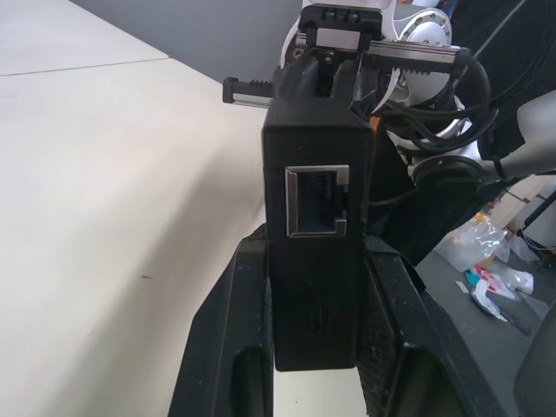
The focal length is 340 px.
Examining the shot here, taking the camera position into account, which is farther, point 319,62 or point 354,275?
point 319,62

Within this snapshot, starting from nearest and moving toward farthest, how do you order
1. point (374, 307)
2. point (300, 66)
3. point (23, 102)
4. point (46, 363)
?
point (374, 307) → point (300, 66) → point (46, 363) → point (23, 102)

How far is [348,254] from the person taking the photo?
0.241ft

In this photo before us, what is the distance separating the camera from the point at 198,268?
249 mm

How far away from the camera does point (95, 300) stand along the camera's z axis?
0.194 m

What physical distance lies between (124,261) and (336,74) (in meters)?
0.179

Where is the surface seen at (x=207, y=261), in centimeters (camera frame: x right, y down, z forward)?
(-5.4, 3.9, 25.9)

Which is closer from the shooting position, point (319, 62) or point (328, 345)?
point (328, 345)

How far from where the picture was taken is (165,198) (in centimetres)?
29.8

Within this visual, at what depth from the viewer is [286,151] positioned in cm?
7.0

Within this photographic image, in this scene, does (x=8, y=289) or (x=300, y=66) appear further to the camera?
(x=8, y=289)

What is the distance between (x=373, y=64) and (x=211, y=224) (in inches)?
7.67

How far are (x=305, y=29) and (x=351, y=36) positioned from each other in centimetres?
2.0

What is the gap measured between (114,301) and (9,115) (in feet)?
0.711

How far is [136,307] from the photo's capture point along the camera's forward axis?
203 mm

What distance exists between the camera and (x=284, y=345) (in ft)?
0.266

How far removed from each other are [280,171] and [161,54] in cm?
68.4

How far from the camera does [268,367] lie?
2.44 inches

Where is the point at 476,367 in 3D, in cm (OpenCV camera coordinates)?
(3.3, 2.6, 5.6)

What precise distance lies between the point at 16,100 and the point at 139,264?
22.4 cm

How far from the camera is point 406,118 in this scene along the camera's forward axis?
0.282m

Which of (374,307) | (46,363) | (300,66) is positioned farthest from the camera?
(46,363)

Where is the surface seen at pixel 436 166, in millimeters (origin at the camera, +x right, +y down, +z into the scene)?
(162, -44, 348)
